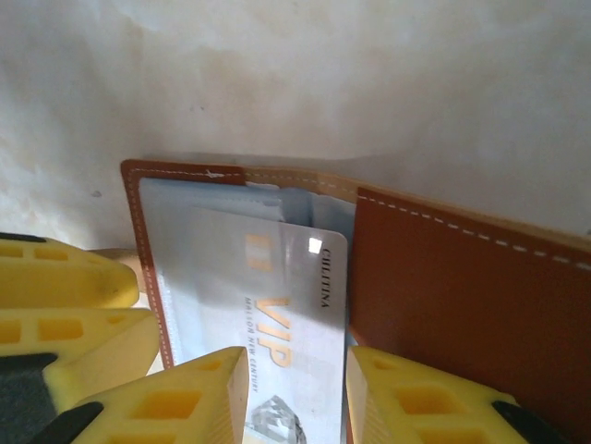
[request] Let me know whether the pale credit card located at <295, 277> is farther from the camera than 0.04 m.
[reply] Yep
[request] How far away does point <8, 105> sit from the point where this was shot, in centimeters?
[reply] 17.3 cm
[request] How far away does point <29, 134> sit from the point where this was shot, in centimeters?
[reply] 17.3 cm
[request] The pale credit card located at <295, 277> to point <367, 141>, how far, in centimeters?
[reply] 4.3 cm
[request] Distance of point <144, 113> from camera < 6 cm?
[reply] Nope
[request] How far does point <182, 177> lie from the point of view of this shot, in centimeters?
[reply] 12.7 cm
